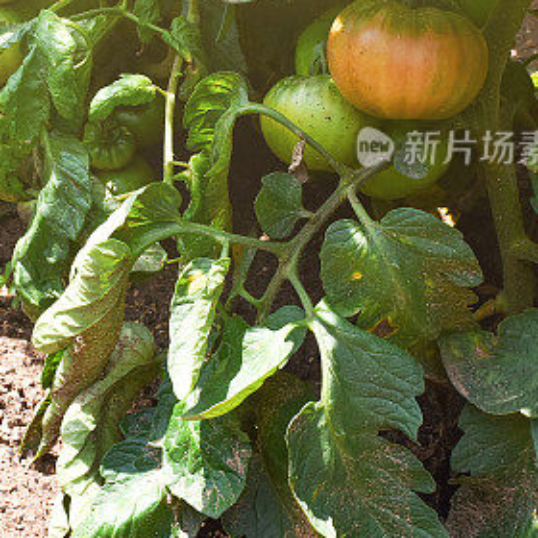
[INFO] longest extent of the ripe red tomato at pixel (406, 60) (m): 0.081
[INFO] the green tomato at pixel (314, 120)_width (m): 0.057
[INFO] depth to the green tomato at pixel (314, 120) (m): 0.853
